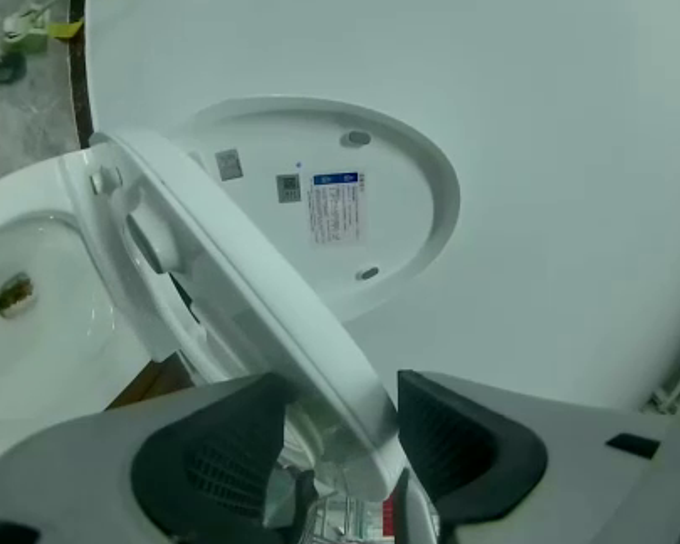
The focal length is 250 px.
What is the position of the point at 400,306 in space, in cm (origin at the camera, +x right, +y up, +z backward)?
(15.0, -8.7, -62.5)

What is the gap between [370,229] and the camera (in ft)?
1.576

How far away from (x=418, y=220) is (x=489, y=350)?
1.589 ft

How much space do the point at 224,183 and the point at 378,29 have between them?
409 millimetres

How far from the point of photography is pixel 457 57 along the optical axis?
0.355m

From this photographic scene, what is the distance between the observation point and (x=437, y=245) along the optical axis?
1.619 ft

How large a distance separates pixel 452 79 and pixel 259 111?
359mm

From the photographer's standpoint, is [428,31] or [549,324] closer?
[428,31]

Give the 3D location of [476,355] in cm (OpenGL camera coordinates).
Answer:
(40.2, -25.4, -69.5)

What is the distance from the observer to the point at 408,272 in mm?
514

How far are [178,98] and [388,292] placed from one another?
0.612m

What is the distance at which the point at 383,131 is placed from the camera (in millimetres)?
378

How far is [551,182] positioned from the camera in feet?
1.451

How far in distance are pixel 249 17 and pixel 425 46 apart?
0.348m

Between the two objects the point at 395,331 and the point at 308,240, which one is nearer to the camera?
the point at 308,240

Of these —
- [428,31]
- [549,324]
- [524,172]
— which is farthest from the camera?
[549,324]

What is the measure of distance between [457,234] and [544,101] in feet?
1.127

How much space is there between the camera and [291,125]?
366 millimetres

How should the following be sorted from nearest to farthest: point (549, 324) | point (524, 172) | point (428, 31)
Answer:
1. point (428, 31)
2. point (524, 172)
3. point (549, 324)

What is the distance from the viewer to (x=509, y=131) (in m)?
0.406

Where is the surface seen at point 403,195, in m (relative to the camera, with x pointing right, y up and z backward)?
(0.121, 0.143, -0.456)

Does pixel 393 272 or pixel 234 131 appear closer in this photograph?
pixel 234 131

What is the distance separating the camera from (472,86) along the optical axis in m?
0.377
